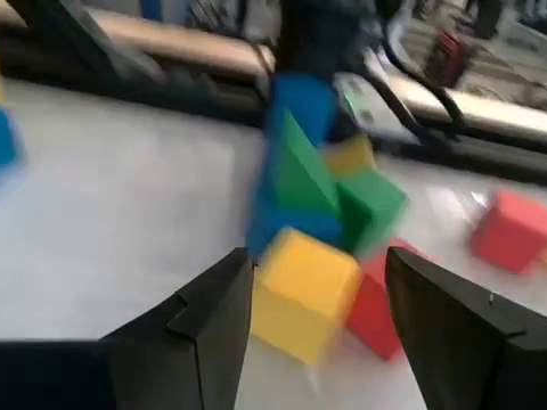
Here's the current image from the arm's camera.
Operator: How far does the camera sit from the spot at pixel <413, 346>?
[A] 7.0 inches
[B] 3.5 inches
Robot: [B] 3.5 inches
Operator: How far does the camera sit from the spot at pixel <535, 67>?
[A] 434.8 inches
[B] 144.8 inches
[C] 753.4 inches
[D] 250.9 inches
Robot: [B] 144.8 inches
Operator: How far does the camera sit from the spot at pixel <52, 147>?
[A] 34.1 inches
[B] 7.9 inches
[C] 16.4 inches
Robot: [B] 7.9 inches
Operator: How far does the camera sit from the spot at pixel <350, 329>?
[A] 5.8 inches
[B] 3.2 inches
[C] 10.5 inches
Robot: [A] 5.8 inches
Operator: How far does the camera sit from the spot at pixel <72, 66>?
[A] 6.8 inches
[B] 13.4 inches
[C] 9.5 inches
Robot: [C] 9.5 inches
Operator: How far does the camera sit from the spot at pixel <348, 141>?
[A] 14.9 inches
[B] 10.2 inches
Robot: [B] 10.2 inches
